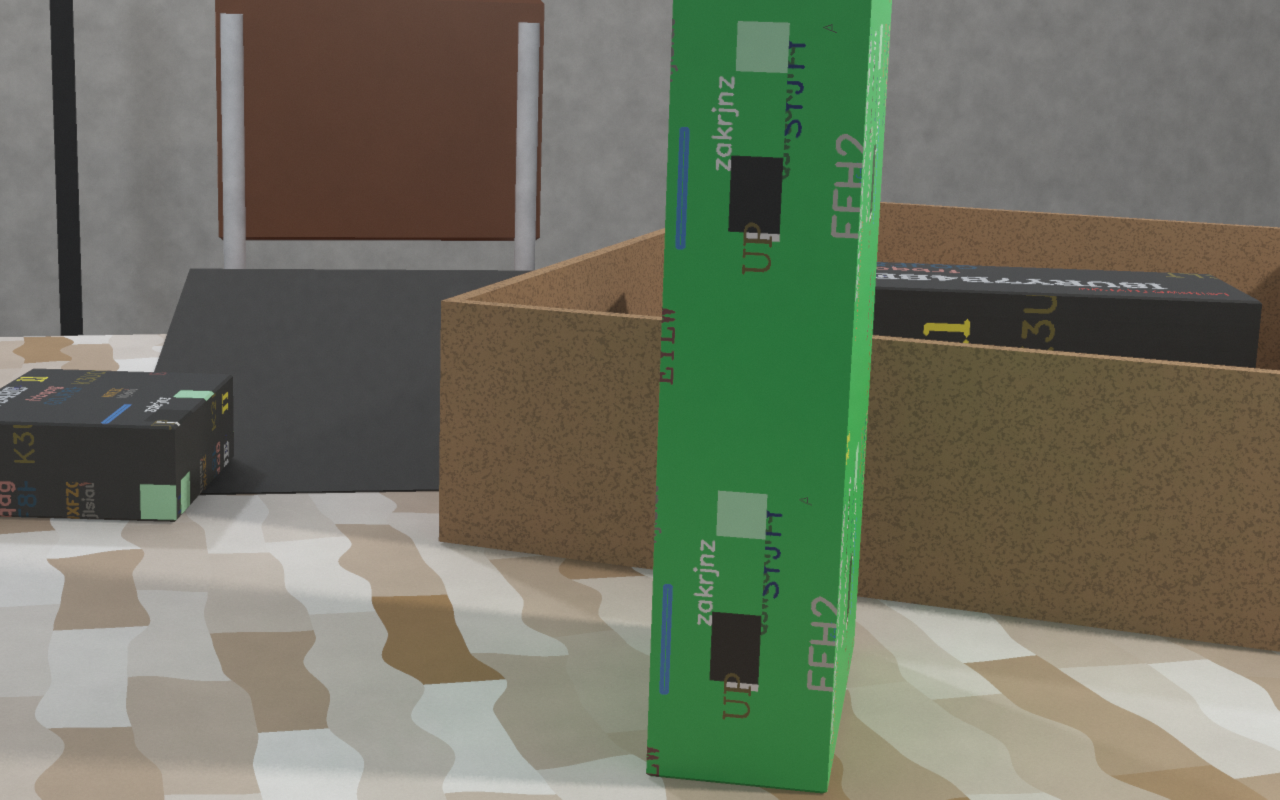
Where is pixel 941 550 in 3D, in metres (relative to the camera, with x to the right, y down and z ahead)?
(0.085, 0.042, 0.521)

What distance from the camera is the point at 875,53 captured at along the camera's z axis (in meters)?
0.392

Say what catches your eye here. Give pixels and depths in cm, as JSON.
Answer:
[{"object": "box", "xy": [112, 443], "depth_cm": 57.8}]

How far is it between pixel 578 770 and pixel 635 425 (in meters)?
0.156

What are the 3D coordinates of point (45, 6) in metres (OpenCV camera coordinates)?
(-1.295, -0.857, 4.042)

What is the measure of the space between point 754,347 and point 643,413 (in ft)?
0.537

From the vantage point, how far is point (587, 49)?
14.223 feet

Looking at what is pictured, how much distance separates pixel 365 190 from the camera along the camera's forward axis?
2423 mm

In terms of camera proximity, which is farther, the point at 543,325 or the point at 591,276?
the point at 591,276

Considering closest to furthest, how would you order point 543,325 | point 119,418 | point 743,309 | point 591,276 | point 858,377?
1. point 743,309
2. point 858,377
3. point 543,325
4. point 119,418
5. point 591,276

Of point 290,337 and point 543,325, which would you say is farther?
point 290,337

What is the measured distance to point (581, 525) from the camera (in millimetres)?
555

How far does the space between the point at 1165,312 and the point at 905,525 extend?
0.502 ft

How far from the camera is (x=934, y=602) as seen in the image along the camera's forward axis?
52.5 cm

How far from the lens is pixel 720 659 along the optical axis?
0.395m

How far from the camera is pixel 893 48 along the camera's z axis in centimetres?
450.7

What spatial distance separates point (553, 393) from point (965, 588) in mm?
132

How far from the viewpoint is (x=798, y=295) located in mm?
377
